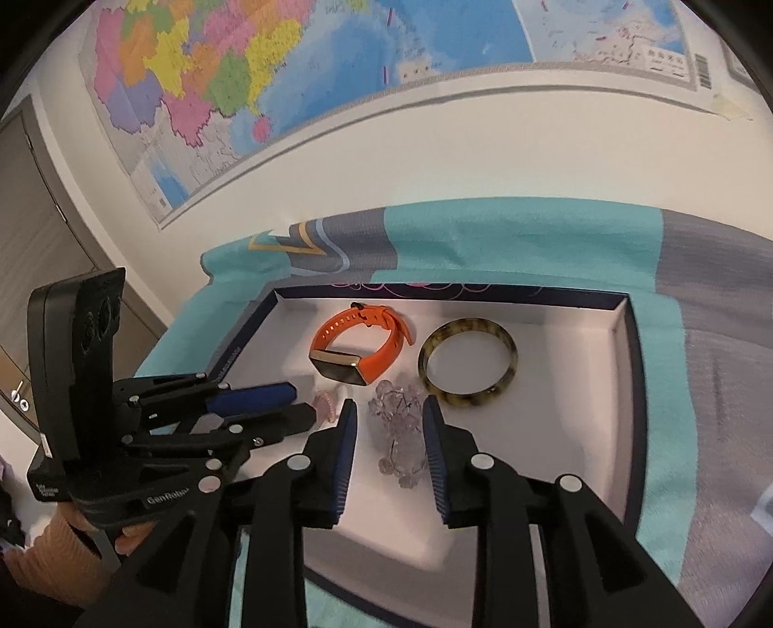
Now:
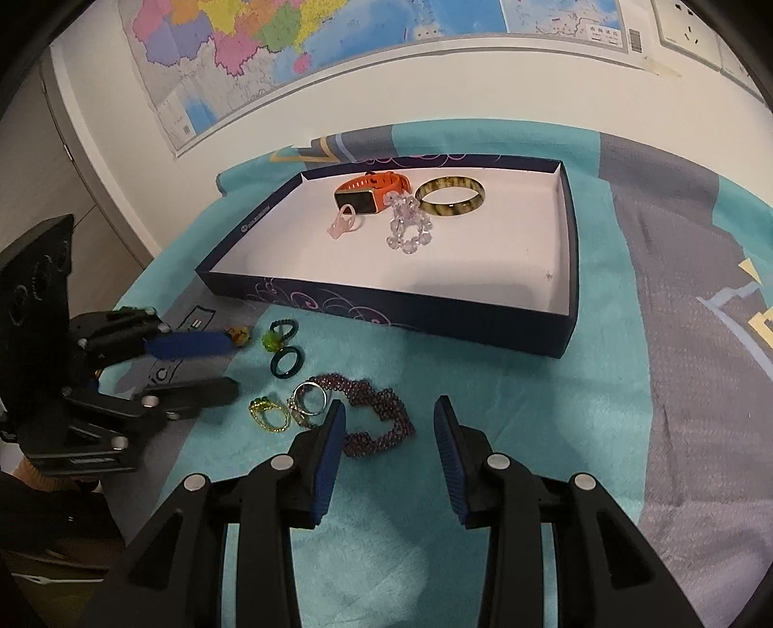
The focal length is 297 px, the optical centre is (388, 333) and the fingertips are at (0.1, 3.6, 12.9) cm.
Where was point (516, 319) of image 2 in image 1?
out of view
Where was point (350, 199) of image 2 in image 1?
[328, 370]
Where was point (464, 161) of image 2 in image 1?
[487, 294]
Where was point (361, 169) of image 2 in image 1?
[345, 295]
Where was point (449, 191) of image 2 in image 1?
[466, 345]
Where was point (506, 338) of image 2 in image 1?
out of view
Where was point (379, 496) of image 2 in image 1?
out of view
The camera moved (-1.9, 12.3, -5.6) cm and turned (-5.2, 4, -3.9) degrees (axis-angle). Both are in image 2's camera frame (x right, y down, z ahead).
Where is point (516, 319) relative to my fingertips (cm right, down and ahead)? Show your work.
Match in image 1: out of view, so can't triangulate
Depth ≈ 12.1 cm
Right of the camera ≈ 5.6 cm
Down from the camera ≈ -0.6 cm
Offset = (right, down, depth) - fingertips = (5.6, -0.6, 12.1) - (0.1, 3.6, 12.9) = (5.5, -4.2, -0.8) cm
Between the fingers? no
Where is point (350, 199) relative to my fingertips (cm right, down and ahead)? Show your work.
Match in image 1: (328, 370)
Lens distortion: too large to triangulate
Depth ≈ 24.8 cm
Right of the camera ≈ -3.5 cm
Down from the camera ≈ -12.2 cm
Offset = (right, down, depth) - fingertips = (-3.5, -12.2, 24.8) - (0.1, 3.6, 12.9) = (-3.6, -15.8, 11.9) cm
Between the fingers? no
